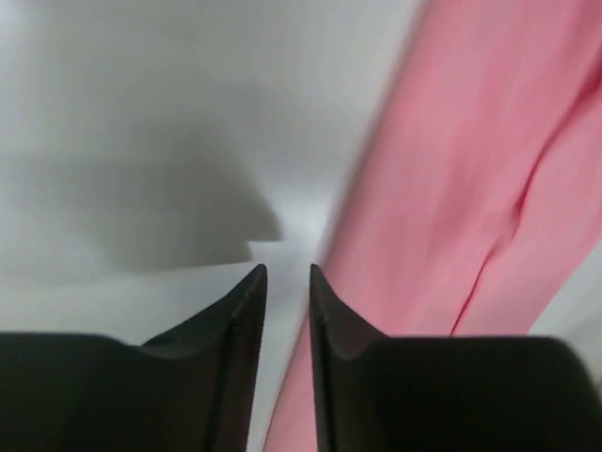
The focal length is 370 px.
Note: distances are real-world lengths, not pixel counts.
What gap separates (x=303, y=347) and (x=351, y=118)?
0.124 m

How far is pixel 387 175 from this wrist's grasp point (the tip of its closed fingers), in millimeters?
62

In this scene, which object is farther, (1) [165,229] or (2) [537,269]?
(2) [537,269]

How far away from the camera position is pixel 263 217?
14.8 cm

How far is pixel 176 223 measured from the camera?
5.20 inches

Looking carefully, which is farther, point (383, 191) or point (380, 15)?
point (383, 191)

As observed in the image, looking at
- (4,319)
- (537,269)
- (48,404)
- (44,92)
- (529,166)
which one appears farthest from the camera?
(537,269)

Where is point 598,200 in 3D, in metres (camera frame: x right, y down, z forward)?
(0.211, -0.021, 0.259)

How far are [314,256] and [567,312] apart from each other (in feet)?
1.079

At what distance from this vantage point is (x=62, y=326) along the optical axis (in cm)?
13.2

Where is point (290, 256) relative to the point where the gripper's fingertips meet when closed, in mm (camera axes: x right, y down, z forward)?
(1, -5, 15)

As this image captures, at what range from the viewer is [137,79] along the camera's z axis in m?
0.104

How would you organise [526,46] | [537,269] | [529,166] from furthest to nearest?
1. [537,269]
2. [529,166]
3. [526,46]

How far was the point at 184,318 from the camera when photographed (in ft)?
0.509

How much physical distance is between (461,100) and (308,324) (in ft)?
0.426

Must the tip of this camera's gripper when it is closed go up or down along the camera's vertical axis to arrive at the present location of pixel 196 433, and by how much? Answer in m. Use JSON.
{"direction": "down", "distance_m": 0.018}

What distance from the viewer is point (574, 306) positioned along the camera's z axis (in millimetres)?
364

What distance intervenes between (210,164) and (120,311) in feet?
0.218

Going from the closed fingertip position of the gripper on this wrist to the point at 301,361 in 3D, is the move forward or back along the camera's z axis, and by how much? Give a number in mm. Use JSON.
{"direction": "forward", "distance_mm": 58}

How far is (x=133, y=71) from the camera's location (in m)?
0.103

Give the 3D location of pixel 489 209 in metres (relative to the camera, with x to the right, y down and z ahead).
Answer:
(0.109, -0.012, 0.212)

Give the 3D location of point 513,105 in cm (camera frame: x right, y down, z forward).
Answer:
(10.4, -6.1, 18.0)

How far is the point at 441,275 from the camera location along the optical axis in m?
0.224

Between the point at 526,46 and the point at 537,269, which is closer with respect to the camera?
the point at 526,46

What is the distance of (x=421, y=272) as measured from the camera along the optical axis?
21.4 centimetres

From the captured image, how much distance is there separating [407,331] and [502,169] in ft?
0.378
